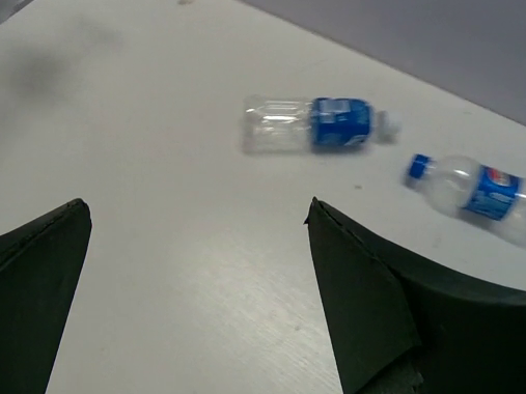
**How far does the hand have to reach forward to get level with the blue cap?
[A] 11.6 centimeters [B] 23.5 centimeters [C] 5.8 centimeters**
B

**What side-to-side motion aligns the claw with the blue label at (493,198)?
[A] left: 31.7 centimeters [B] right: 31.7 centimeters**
B

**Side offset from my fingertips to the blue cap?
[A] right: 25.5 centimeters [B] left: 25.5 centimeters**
A

